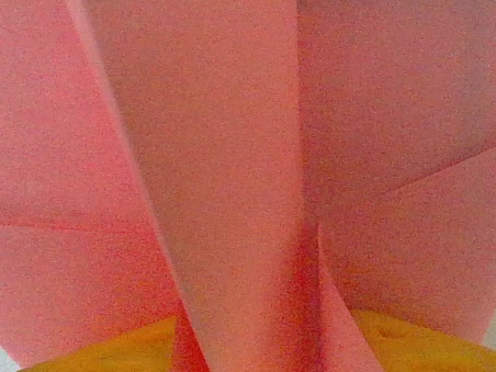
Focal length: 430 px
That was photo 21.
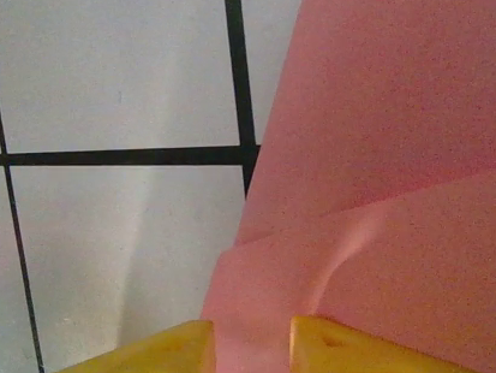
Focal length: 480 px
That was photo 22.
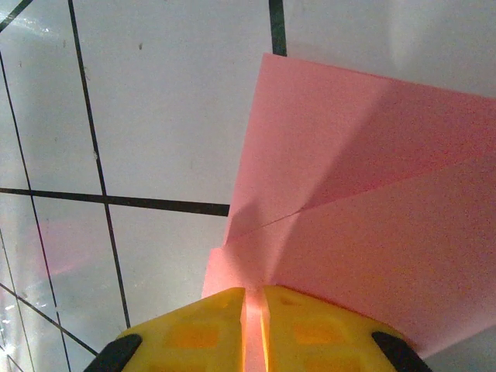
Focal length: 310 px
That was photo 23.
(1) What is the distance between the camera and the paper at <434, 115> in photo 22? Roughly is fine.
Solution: 7 centimeters
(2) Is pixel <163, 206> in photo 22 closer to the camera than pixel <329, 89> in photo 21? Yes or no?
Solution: no
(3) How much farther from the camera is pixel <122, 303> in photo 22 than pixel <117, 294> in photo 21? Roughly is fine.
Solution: 3 centimeters
